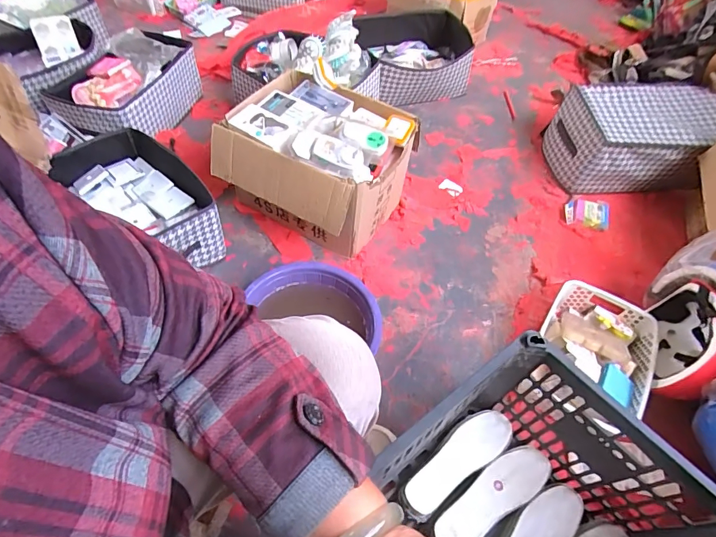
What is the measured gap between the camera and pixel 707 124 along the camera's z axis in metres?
1.239

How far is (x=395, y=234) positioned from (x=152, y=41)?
1.167 m

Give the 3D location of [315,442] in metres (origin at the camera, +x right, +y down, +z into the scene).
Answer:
(-0.030, 0.120, 0.276)

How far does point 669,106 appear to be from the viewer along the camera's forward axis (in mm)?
1263

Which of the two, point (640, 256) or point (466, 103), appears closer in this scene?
point (640, 256)

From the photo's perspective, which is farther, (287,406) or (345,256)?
(345,256)

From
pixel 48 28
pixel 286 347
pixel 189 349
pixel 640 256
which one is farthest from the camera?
pixel 48 28

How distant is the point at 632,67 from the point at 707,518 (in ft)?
5.038

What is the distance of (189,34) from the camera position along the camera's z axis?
200.4 cm

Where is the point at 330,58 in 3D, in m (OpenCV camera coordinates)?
(-0.086, -0.629, 1.208)

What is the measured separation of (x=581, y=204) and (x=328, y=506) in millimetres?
1191

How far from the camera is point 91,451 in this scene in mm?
206

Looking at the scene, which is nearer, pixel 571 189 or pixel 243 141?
pixel 243 141

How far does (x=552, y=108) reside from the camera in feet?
4.936

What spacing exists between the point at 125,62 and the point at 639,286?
5.415 ft

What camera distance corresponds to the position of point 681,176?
1224 mm

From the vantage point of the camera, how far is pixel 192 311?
0.273 m

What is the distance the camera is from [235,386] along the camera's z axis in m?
0.282

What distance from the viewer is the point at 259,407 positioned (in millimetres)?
283

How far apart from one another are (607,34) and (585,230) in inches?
56.60

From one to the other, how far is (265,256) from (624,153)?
0.978 m

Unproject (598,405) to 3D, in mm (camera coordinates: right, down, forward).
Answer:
(329, 189, 591)

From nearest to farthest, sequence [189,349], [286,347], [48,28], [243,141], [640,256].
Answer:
[189,349], [286,347], [243,141], [640,256], [48,28]
